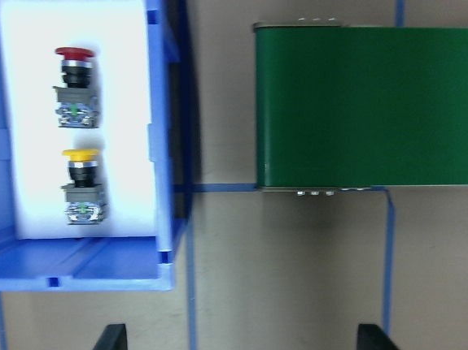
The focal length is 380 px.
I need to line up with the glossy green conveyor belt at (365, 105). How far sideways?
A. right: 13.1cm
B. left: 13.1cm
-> A.
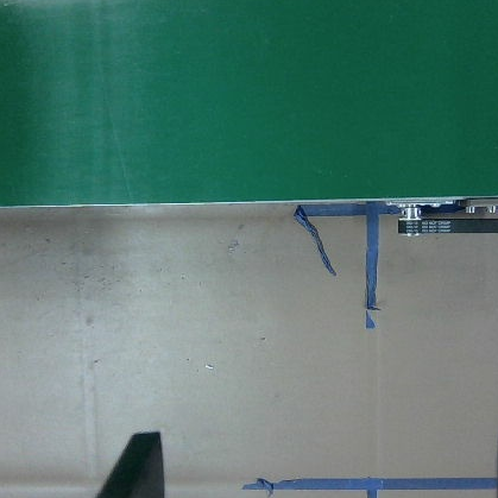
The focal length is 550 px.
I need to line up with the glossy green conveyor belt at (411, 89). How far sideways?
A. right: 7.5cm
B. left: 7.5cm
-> A.
